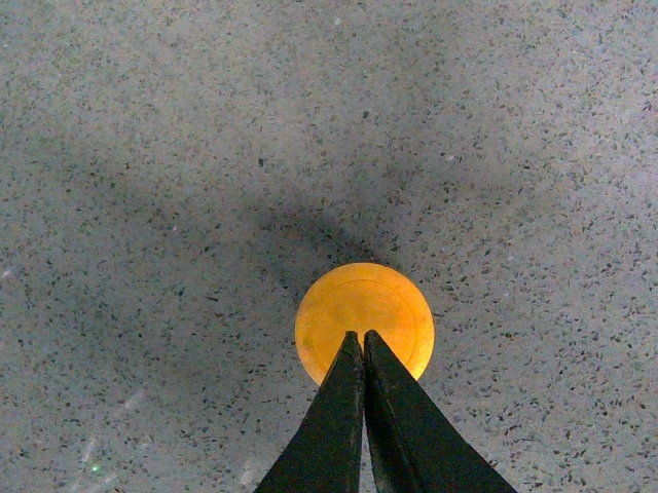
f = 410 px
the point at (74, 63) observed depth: 22 cm.
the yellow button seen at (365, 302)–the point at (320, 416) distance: 5 cm.
